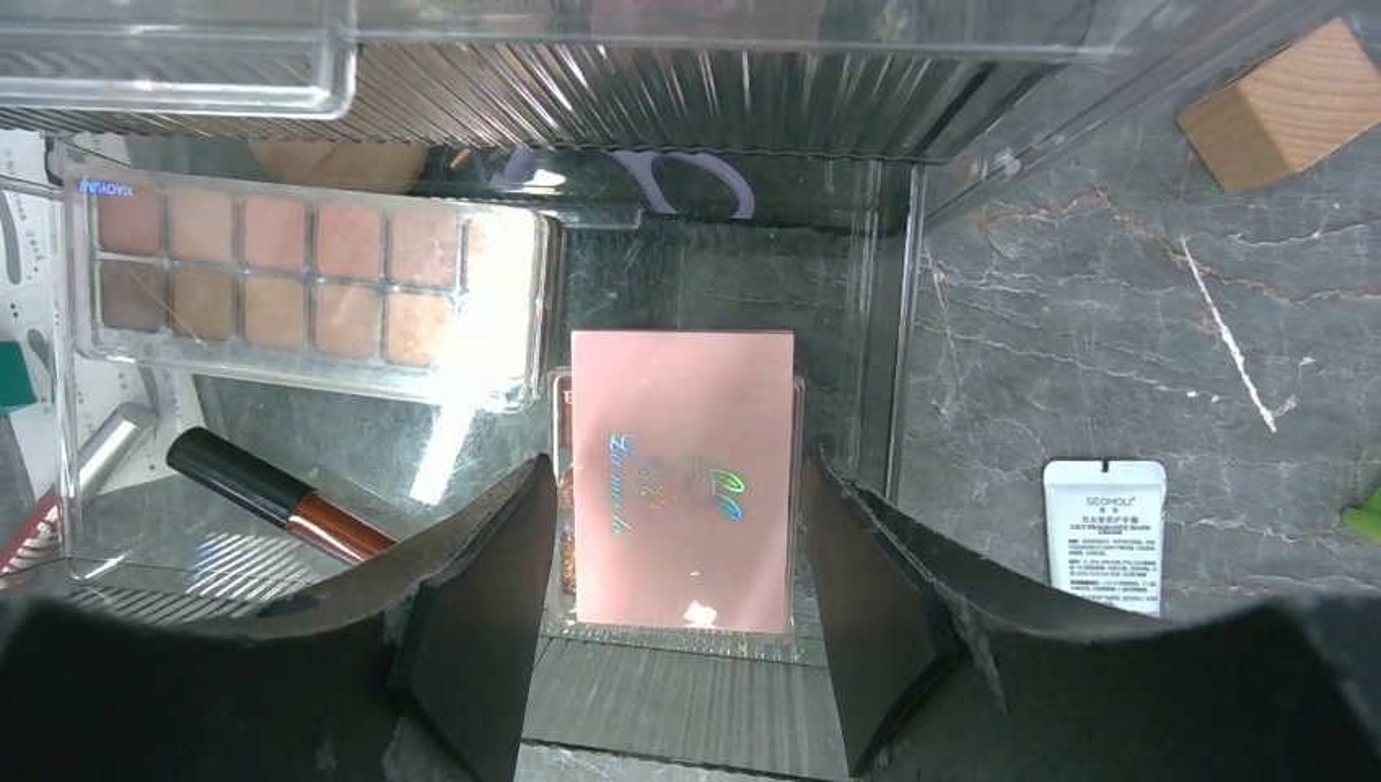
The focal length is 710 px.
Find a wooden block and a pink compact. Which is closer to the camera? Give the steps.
Wooden block: pixel (1272, 123), depth ≈ 19.0 cm
Pink compact: pixel (683, 419), depth ≈ 16.4 cm
Depths: 16.4 < 19.0
Closer to the camera: pink compact
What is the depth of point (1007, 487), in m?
0.233
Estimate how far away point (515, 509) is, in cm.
11.2
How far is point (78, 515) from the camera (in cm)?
27.0
